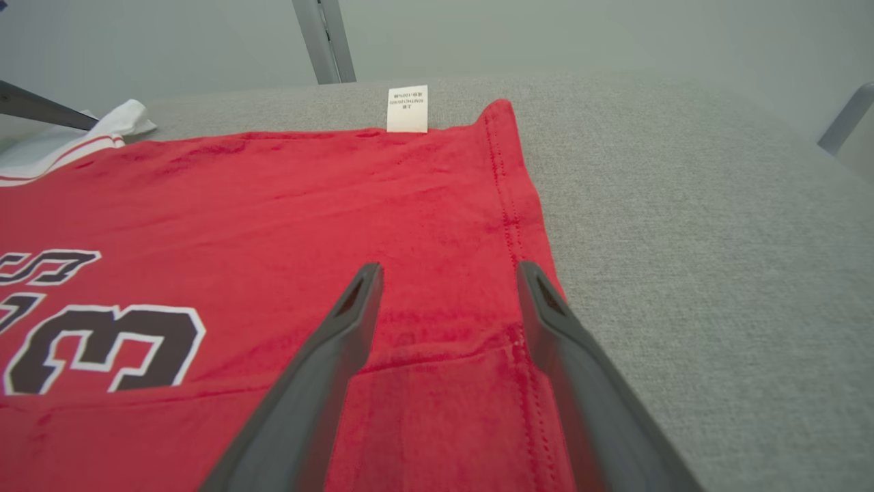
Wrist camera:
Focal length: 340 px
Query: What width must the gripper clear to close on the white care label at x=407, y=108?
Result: Around 2.6 cm.
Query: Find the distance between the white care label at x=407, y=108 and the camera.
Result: Around 21.9 cm.
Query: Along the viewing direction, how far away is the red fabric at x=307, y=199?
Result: Around 18.4 cm.
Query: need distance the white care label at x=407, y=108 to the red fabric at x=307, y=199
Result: Around 9.0 cm.
